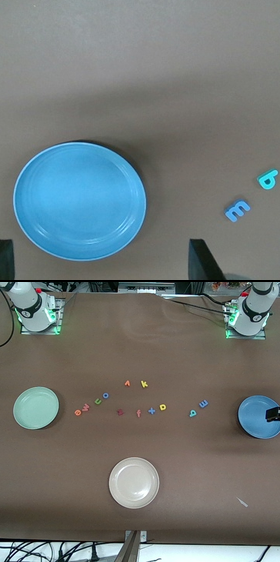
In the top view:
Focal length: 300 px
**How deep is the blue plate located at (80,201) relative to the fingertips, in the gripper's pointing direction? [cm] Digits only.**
29.5

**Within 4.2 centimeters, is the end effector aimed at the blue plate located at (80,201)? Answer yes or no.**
no

